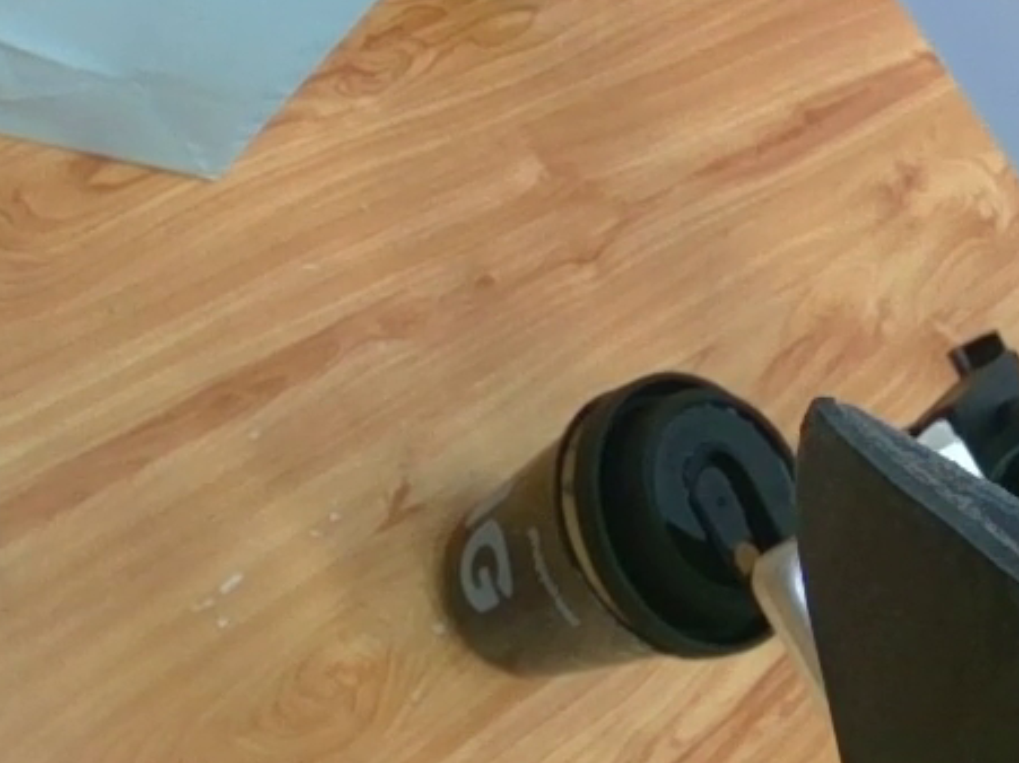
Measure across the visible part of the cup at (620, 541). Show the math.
Real size ≈ 7.8 cm
Opposite edges: (604, 396), (633, 656)
Apparent size = √((633 - 604)² + (656 - 396)²) = 262 px
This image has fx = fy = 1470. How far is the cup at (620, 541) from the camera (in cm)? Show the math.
Depth = focal length × real size / apparent size = 1470 × 7.8 / 262 = 43.8 cm
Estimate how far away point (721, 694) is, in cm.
56.9
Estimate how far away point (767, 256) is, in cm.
70.3
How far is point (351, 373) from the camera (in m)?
0.55
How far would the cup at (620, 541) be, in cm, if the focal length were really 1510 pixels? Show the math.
Depth = focal length × real size / apparent size = 1510 × 7.8 / 262 = 45.0 cm
